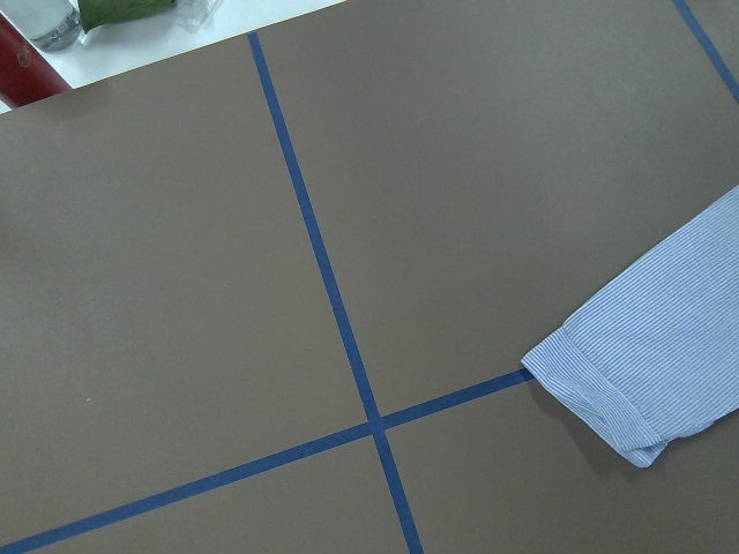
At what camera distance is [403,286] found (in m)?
0.45

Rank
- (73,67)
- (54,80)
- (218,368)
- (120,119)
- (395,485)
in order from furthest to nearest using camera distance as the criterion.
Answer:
(73,67)
(54,80)
(120,119)
(218,368)
(395,485)

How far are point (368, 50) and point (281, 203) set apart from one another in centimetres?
17.6

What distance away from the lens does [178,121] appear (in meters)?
0.51

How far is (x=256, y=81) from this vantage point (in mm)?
515

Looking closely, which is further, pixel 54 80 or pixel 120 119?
pixel 54 80

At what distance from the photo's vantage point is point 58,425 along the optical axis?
0.43 m

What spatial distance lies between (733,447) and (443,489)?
0.714 ft

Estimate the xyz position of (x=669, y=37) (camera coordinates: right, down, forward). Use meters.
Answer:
(0.279, -0.227, 0.499)

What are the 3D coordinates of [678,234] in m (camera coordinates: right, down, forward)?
(0.254, -0.037, 0.442)

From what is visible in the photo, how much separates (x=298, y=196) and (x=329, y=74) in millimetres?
129

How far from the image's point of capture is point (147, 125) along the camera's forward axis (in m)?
0.51

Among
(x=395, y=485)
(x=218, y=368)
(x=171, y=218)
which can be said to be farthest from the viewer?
(x=171, y=218)

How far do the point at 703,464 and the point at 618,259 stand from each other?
6.56 inches

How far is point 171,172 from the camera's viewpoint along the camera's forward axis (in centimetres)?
49.3

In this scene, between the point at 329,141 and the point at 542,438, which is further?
the point at 329,141

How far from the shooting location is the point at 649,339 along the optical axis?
1.377 ft

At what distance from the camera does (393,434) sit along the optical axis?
1.363 ft

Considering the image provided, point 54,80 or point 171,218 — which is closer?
point 171,218

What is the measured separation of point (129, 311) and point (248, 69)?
0.25m

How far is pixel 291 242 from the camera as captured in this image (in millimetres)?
465

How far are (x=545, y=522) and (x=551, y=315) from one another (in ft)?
0.51

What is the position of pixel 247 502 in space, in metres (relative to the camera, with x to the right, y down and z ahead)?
(-0.093, 0.169, 0.408)
